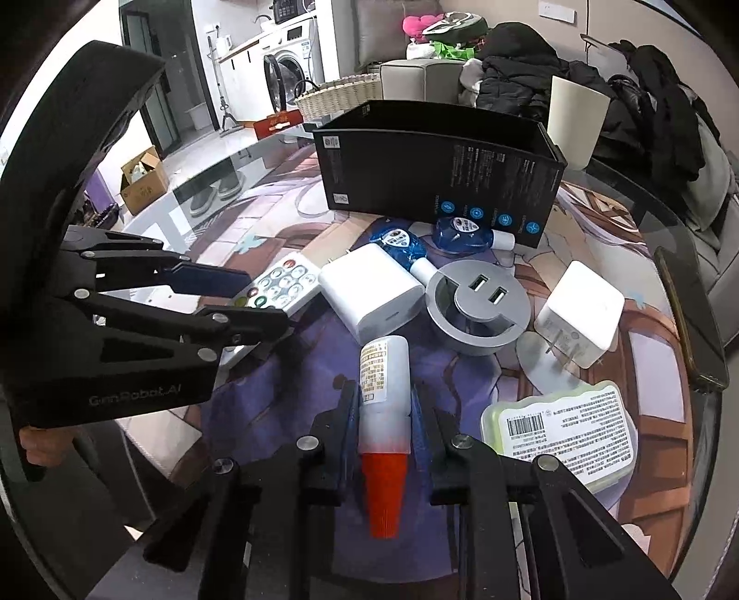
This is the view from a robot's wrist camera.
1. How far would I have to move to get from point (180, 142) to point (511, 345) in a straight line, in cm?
They're about 373.5 centimetres apart.
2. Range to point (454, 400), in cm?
Maybe 13.1 centimetres.
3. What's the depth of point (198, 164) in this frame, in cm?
Estimated at 162.7 centimetres.
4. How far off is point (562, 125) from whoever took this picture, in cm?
24.8 centimetres, roughly.
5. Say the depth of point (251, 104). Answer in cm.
Somewhere near 173.3 centimetres.
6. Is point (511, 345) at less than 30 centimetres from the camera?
Yes.
